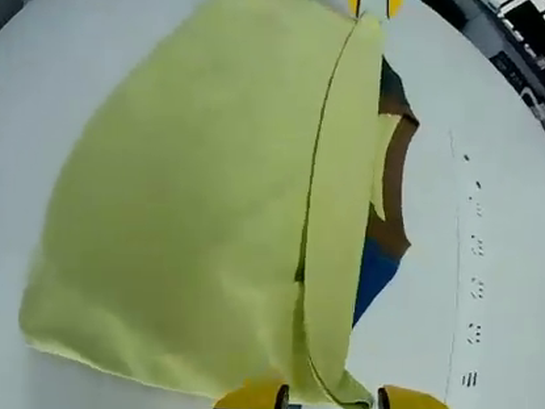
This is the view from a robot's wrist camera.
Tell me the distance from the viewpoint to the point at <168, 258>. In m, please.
Approx. 0.119 m
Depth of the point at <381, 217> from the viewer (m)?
Approx. 0.169 m
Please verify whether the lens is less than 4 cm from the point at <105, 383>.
No
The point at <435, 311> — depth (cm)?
Approx. 16.4 cm
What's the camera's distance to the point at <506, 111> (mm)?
Approx. 383 mm
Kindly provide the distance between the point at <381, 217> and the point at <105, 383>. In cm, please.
Approx. 18.6 cm
